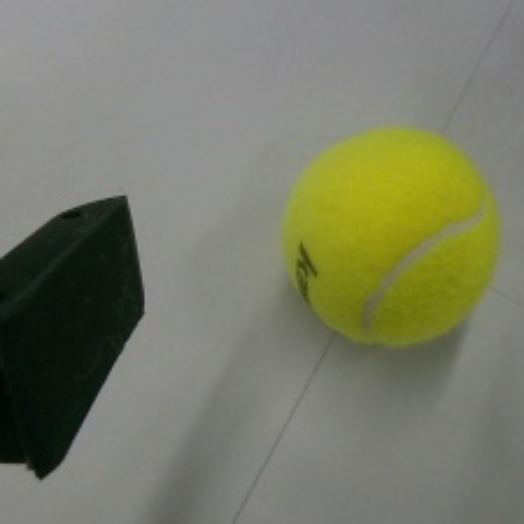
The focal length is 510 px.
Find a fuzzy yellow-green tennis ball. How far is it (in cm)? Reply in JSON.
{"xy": [392, 220], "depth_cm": 12.8}
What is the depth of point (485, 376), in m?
0.18
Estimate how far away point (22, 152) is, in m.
0.18
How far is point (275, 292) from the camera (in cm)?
18.0
